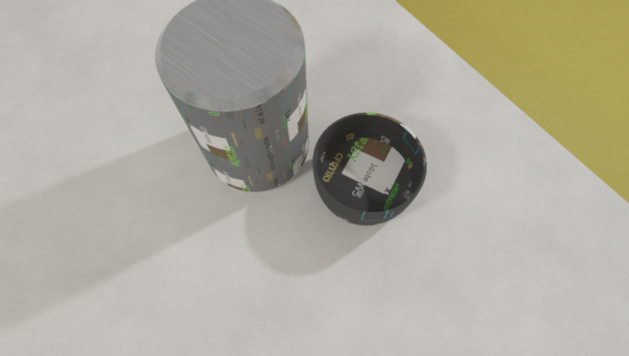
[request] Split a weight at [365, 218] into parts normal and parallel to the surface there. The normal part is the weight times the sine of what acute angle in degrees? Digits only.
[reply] 1
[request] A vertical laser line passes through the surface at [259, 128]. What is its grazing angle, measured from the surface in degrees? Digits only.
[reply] 0
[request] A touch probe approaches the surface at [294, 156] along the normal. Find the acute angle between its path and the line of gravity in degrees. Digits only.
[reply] 90
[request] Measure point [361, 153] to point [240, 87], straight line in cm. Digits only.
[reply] 12.3
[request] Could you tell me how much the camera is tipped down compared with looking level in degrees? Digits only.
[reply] 66
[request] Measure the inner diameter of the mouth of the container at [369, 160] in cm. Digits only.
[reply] 6.7
